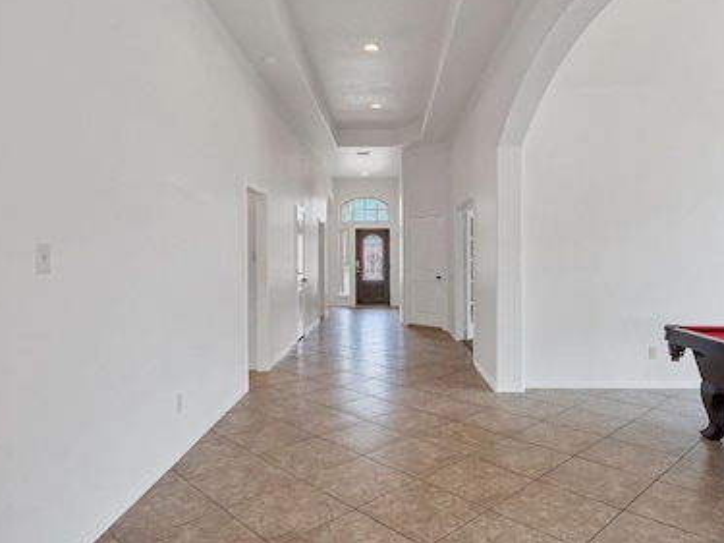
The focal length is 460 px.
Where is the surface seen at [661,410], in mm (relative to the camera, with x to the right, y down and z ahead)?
(2520, 1162, 3859)

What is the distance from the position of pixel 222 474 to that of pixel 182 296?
113 centimetres

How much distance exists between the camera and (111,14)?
225 centimetres

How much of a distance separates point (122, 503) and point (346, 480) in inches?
45.9

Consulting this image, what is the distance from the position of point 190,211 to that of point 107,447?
1.56 meters

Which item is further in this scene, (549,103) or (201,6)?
(549,103)

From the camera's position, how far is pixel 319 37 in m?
4.60

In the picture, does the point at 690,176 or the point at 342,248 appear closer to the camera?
the point at 690,176

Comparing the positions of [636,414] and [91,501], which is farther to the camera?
[636,414]

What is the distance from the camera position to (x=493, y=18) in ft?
11.9

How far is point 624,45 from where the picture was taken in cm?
387

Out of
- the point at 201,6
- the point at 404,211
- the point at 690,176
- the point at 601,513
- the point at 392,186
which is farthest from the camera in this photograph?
the point at 392,186

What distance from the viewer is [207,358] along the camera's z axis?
3.50 m

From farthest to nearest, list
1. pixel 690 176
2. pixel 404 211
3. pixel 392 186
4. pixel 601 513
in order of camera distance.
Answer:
pixel 392 186, pixel 404 211, pixel 690 176, pixel 601 513

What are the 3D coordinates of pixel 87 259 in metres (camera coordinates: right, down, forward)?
(-1.23, -0.06, 2.12)

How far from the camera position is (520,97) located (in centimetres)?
370

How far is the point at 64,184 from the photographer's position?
1.95 meters

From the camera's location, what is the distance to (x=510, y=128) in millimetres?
4123

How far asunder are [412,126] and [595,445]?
589 centimetres

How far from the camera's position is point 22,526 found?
5.78 feet

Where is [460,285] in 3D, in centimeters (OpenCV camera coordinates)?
(160, 21, 742)

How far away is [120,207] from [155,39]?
107 centimetres

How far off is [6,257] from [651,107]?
16.6 feet
